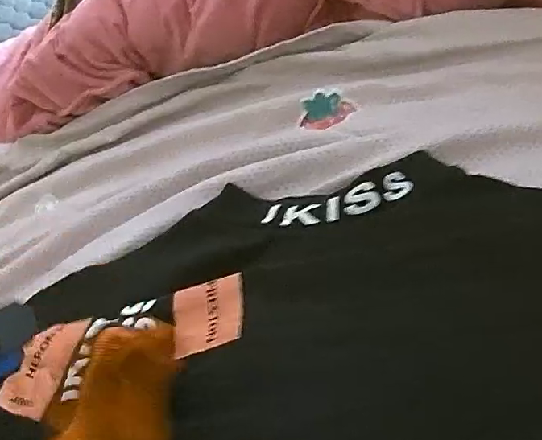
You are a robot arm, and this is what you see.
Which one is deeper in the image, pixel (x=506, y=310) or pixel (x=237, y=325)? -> It's pixel (x=237, y=325).
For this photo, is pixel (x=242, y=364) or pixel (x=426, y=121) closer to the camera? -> Pixel (x=242, y=364) is nearer.
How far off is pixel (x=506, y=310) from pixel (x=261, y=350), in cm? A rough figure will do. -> About 12 centimeters, straight-line.
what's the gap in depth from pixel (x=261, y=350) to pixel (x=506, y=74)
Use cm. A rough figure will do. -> Roughly 15 centimeters farther from the camera.
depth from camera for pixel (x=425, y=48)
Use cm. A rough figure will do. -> 43 centimeters, roughly.
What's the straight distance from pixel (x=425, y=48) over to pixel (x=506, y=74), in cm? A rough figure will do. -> Roughly 8 centimeters.
